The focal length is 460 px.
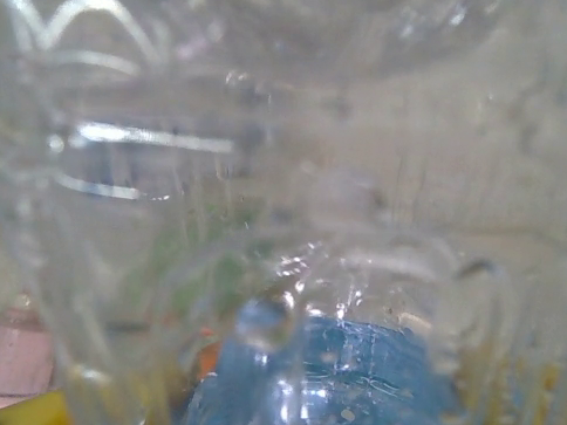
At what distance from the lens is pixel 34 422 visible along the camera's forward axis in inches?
2.61

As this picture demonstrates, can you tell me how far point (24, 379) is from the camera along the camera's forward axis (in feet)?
1.165

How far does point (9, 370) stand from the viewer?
349 millimetres

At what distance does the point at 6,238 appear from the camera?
1.535ft

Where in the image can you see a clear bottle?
(296, 217)

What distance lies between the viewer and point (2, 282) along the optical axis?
45.3cm

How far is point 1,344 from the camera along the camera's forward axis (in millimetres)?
351
